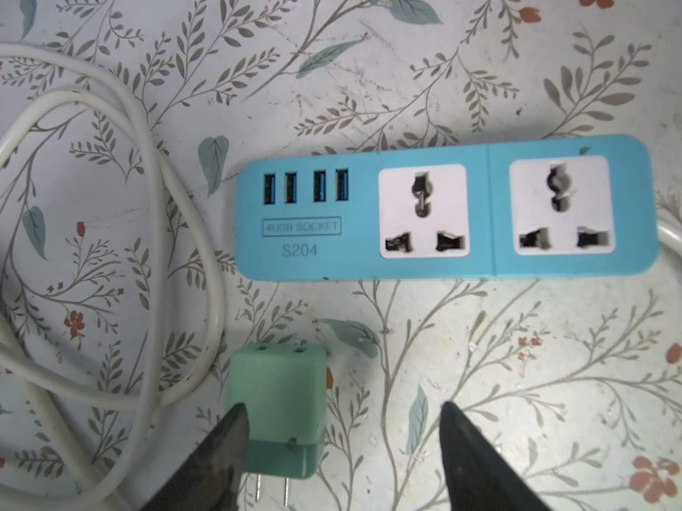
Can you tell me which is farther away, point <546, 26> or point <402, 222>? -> Point <546, 26>.
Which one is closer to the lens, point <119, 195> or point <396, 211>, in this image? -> Point <396, 211>.
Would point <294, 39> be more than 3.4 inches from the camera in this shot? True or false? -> True.
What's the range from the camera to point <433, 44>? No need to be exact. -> 6 inches.
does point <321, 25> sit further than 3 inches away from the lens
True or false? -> True.
